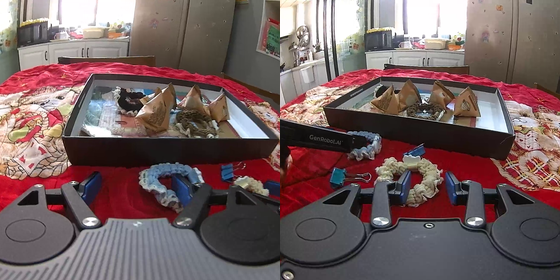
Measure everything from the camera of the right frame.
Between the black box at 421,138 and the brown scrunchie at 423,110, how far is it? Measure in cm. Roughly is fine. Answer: About 9 centimetres.
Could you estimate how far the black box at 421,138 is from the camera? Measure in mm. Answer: Looks like 218 millimetres.
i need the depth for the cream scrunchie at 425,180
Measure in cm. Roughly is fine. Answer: Around 16 centimetres.
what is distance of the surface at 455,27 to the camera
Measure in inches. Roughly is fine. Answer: Estimated at 66 inches.
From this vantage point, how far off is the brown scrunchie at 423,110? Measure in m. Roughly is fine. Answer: Around 0.29 metres.
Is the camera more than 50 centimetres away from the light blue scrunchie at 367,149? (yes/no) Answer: No
